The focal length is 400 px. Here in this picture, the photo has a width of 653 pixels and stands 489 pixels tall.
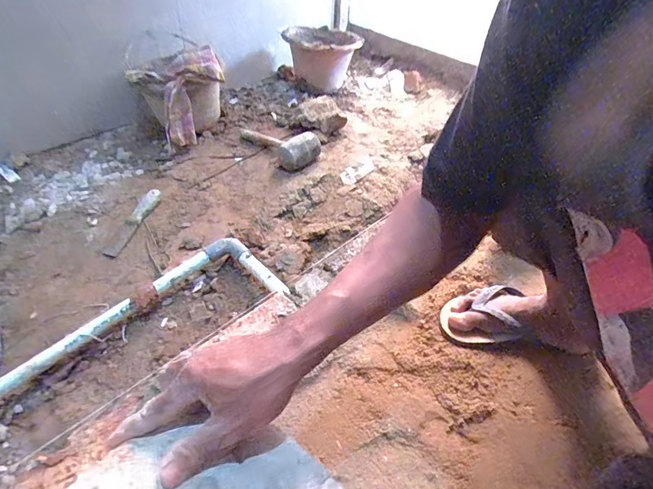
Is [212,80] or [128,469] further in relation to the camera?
[212,80]

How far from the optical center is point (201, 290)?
745 mm

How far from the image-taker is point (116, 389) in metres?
0.633

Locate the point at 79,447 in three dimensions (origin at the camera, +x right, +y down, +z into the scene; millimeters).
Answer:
(-302, 248, 486)

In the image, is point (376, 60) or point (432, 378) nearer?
point (432, 378)

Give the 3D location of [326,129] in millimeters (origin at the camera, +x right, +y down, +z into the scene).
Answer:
(1, -319, 1104)

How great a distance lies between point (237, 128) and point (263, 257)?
1.773 ft

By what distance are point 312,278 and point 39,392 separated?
1.501 feet

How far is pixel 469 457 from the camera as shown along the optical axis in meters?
0.520

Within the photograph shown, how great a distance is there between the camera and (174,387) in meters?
0.306

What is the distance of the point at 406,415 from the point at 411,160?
681 millimetres

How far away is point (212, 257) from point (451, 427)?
1.619 feet

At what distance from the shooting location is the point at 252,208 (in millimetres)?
907

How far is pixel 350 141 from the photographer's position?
1092 millimetres

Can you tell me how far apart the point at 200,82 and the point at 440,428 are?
916 millimetres

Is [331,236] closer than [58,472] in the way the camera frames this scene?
No

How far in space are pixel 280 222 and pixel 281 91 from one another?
0.682 meters

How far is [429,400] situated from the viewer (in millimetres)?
569

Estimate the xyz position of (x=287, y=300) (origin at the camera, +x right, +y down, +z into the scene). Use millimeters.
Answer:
(-64, 92, 651)

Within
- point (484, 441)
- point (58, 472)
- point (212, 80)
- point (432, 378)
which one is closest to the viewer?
point (58, 472)

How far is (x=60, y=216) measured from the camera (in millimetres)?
879

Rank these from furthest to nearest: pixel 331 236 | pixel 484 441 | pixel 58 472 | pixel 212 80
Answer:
pixel 212 80 > pixel 331 236 > pixel 484 441 > pixel 58 472

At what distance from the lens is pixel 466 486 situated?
0.498m
